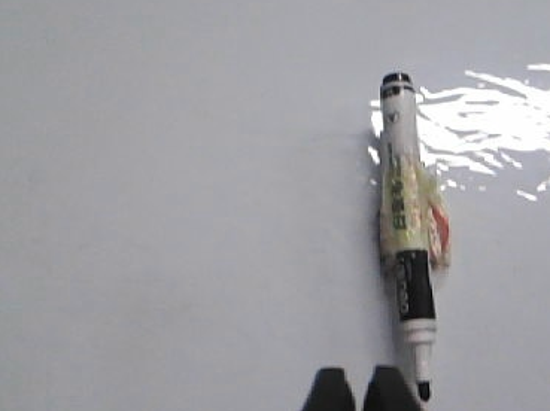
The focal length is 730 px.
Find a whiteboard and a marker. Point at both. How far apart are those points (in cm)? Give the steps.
Whiteboard: at (128, 73), depth: about 35.1 cm
Marker: at (404, 215), depth: about 29.8 cm
Difference across the image: about 14.4 cm
Depth difference = 35.1 - 29.8 = 5.3 cm
Straight-line distance = sqrt(difference across the image^2 + depth difference^2) = sqrt(14.4^2 + 5.3^2) = 15.3 cm
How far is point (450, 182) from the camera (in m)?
0.332
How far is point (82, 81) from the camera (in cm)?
34.9
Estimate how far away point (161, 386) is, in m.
0.295
